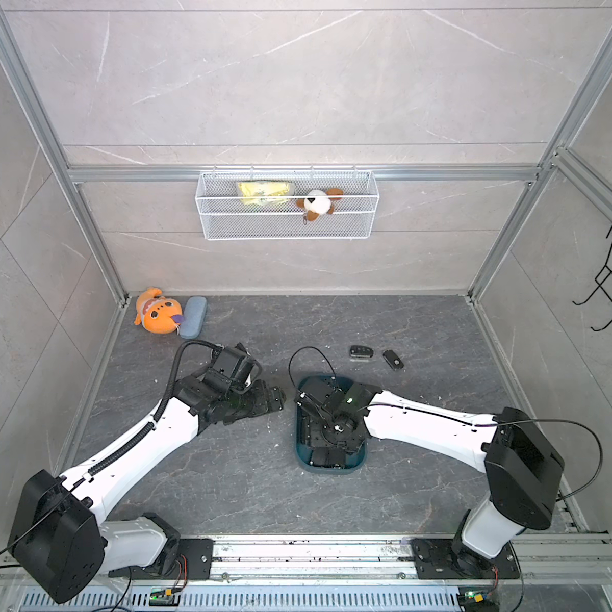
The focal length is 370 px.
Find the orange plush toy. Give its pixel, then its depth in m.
(156, 313), 1.070 m
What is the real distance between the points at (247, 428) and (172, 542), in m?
0.319
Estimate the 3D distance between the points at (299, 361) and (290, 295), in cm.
27.0
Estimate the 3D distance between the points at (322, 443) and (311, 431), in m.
0.034
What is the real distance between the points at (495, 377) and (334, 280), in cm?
55.2
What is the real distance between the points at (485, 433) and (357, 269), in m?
0.786
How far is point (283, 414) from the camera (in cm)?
96.1
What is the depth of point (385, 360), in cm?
106.1
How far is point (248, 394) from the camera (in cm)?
71.0
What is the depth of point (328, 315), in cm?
117.9
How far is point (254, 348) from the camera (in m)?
1.091
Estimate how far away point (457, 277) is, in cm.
123.6
